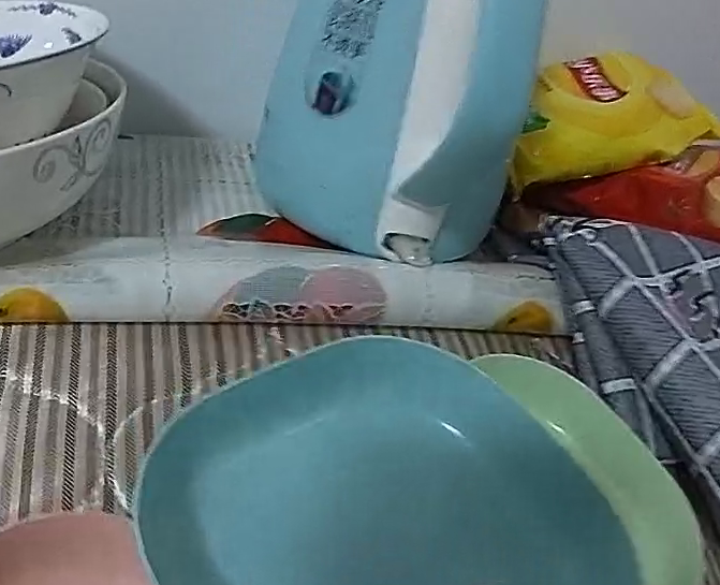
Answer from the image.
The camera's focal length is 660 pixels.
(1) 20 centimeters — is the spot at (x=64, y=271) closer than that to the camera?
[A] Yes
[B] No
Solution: [B]
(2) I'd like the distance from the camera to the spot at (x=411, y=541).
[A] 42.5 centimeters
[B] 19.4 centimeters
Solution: [B]
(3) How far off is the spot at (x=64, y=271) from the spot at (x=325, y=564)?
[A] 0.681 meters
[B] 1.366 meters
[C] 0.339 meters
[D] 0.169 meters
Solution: [D]
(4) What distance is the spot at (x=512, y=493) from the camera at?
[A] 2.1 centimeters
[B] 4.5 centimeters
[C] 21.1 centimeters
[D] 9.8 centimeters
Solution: [C]
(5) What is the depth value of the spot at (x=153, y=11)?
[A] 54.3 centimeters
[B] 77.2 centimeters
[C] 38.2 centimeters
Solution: [C]
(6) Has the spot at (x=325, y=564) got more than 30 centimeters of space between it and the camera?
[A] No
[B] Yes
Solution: [A]
